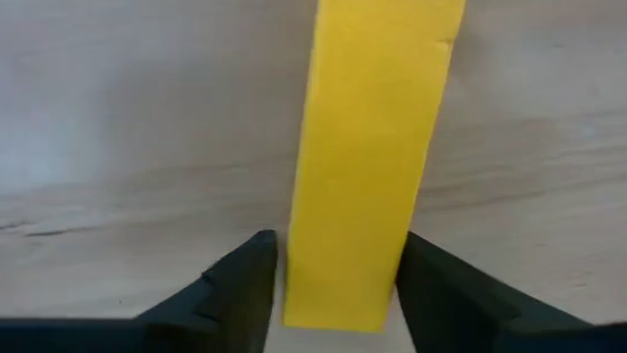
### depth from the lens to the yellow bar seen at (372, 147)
83 millimeters.

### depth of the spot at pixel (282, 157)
97 millimeters.

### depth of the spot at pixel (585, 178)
102 millimeters.

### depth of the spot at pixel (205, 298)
64 millimeters.

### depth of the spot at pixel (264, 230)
103 millimeters.

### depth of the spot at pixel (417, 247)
92 millimeters.

